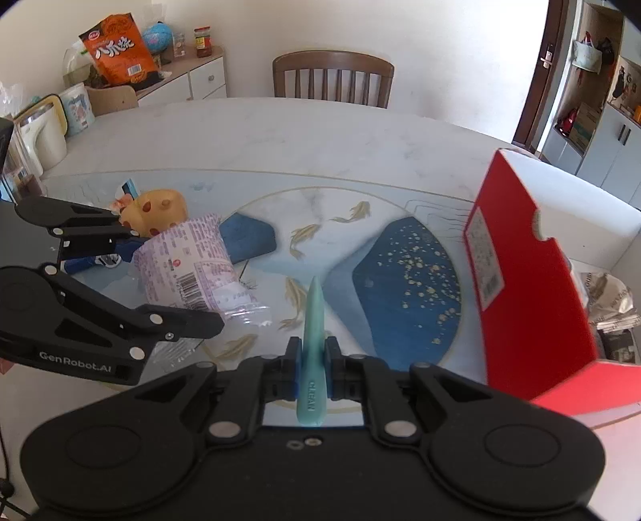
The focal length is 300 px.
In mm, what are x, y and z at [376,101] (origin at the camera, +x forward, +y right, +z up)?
(1000, 243, 668)

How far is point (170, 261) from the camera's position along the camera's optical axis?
0.523ft

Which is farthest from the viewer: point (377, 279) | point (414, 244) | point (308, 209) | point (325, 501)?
point (308, 209)

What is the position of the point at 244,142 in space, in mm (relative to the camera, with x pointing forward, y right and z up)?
(413, -105, 200)

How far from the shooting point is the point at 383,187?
344 millimetres

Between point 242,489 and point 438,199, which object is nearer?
point 242,489

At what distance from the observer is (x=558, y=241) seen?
0.878ft

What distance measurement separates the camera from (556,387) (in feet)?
0.38

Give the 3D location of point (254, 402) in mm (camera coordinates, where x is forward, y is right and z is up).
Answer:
(69, -15, -31)

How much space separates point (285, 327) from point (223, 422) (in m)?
0.17

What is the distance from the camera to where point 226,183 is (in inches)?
13.45

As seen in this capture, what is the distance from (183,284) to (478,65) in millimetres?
1276

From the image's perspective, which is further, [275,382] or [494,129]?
[494,129]

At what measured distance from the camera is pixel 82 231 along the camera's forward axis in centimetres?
14.3

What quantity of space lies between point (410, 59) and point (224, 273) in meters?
1.17

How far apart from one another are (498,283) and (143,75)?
2.930ft

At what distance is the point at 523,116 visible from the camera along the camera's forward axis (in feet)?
6.82

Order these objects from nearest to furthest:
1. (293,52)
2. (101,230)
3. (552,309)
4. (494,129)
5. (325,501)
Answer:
(325,501)
(552,309)
(101,230)
(293,52)
(494,129)

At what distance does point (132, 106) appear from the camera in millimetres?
586

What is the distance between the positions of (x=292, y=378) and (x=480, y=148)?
543mm

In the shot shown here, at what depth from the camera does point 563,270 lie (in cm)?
12.7

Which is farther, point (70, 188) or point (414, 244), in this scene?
point (70, 188)

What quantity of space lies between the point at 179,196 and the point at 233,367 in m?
0.17
